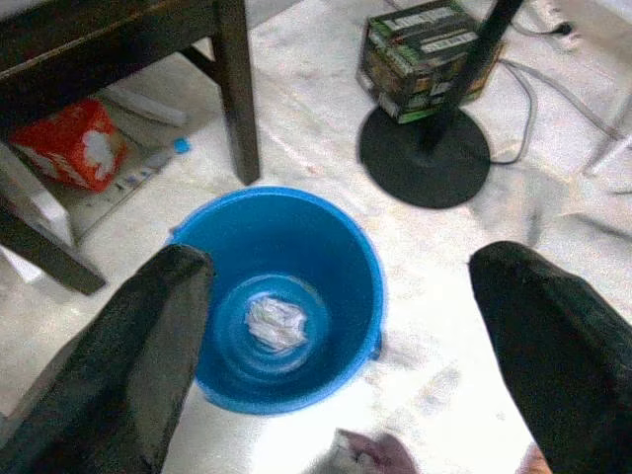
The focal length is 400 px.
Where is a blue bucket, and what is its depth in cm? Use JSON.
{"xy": [280, 296], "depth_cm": 72.1}
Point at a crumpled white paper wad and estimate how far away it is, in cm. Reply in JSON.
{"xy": [276, 323], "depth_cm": 68.1}
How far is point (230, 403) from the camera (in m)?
0.42
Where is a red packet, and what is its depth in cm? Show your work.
Pixel: (68, 142)
Endpoints: (42, 170), (116, 129)
Apparent span = √((116 − 42)² + (170 − 129)²) = 85 px
Real span ≈ 14.6 cm
Distance = focal length × real span / apparent span = 400 × 14.6 / 85 = 68.7 cm
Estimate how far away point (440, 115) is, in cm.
76.6
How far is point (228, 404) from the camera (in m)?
0.42
